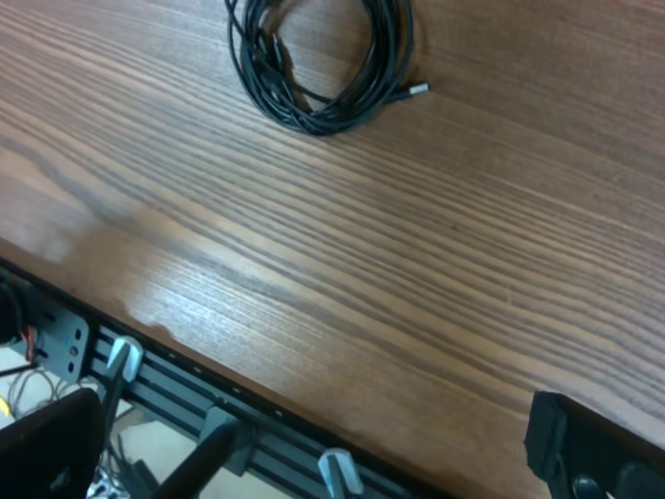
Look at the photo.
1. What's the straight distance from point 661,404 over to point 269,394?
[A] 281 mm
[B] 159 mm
[A] 281 mm
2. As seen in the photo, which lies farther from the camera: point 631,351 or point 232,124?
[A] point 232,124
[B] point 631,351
[A] point 232,124
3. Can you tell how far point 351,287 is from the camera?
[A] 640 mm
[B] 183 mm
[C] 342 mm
[C] 342 mm
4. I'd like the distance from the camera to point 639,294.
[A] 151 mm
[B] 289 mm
[B] 289 mm
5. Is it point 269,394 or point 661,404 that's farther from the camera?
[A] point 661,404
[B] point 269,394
[B] point 269,394
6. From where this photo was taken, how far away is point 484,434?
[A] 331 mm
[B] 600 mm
[A] 331 mm
